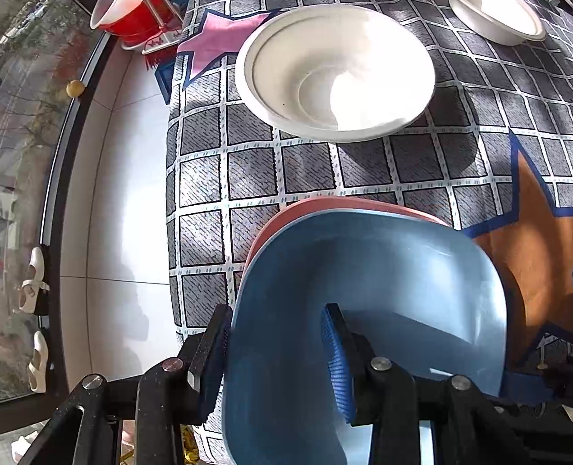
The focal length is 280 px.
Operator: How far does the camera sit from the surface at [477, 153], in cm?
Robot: The camera is separated from the surface at [477, 153] by 17.8 centimeters.
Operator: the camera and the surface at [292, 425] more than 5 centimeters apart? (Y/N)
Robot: Y
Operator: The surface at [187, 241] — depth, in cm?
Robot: The camera is separated from the surface at [187, 241] by 19.9 centimeters.
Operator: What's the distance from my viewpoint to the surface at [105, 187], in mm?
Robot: Seen from the camera, the surface at [105, 187] lies at a depth of 971 millimeters.
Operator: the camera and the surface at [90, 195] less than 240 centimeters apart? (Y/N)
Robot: Y
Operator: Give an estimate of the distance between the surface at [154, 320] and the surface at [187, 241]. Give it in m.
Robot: Measured in 3D, the distance from the surface at [154, 320] to the surface at [187, 241] is 0.791 meters.
